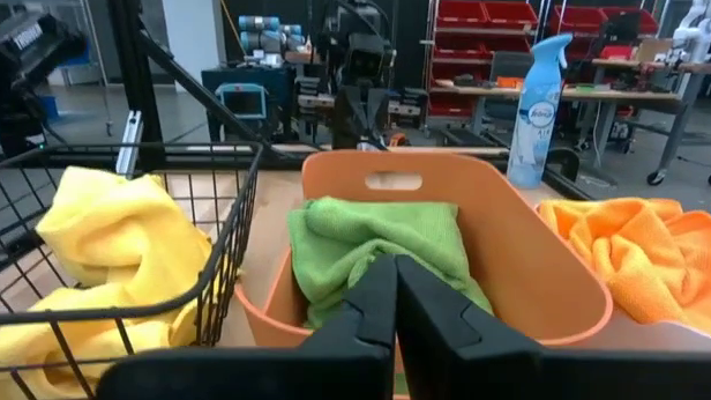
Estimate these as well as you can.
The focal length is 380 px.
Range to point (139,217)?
Around 0.33 m
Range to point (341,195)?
Around 0.40 m
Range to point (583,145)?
Around 3.60 m
